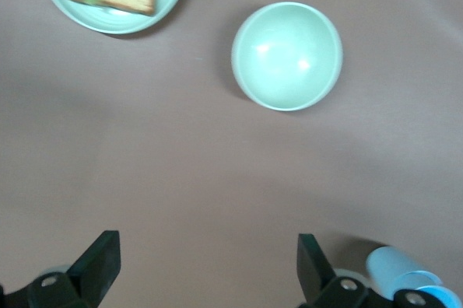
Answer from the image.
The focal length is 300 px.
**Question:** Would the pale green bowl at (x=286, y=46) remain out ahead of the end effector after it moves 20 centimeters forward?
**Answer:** Yes.

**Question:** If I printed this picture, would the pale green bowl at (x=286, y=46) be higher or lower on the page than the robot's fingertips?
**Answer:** In the picture, the pale green bowl at (x=286, y=46) appears higher than the robot's fingertips.

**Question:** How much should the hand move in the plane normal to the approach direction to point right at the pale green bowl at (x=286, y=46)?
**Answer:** Move the gripper 9.2 centimeters to the right and 16.4 centimeters up.

